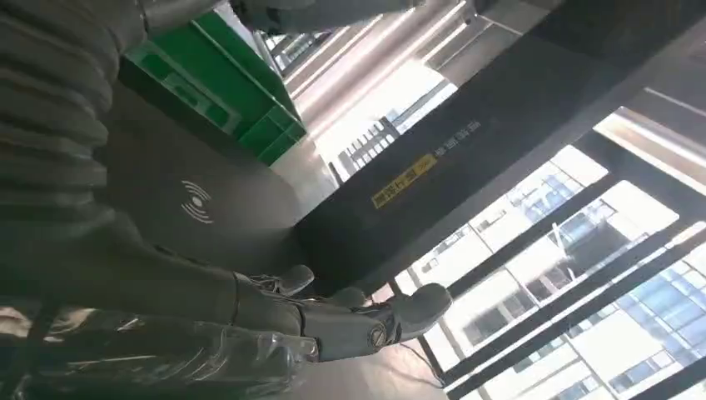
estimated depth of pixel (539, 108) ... 385 millimetres.
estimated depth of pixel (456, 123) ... 437 millimetres.
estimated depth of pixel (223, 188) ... 420 millimetres.
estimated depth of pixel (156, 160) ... 334 millimetres.
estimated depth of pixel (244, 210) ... 432 millimetres.
